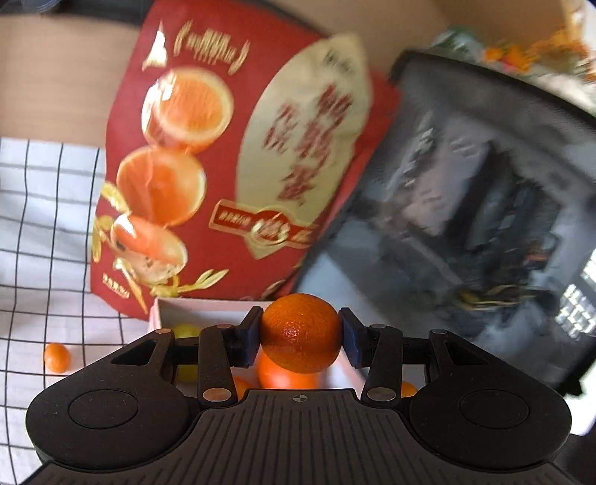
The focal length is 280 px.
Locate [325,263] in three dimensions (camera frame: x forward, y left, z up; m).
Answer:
(0.371, -0.036, -0.023)

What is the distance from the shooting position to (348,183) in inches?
12.00

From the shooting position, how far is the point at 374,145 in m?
0.294

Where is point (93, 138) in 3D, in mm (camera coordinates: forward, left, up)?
(229, 226, 118)

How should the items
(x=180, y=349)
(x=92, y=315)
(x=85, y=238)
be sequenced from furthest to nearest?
(x=85, y=238), (x=92, y=315), (x=180, y=349)

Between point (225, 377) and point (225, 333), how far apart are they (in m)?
0.031

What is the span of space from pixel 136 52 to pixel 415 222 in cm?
32.2

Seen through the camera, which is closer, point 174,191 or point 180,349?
point 180,349

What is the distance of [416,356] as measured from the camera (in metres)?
0.088

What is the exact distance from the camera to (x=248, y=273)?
0.291 meters

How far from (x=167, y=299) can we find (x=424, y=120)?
0.339 meters

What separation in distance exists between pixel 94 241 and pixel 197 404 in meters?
0.270

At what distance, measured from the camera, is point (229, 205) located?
246 mm

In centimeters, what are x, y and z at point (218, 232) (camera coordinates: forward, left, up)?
(25.4, 7.5, 1.3)

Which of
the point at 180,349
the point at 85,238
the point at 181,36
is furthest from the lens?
the point at 85,238

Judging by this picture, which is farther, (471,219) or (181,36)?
(471,219)

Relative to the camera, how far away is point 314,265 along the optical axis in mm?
384

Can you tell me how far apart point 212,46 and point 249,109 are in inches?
2.64

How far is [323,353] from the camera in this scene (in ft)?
0.404

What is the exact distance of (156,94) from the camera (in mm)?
183

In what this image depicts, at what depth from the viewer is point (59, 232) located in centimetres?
24.2

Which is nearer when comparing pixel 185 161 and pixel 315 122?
pixel 185 161

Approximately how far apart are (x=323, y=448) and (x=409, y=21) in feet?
1.631
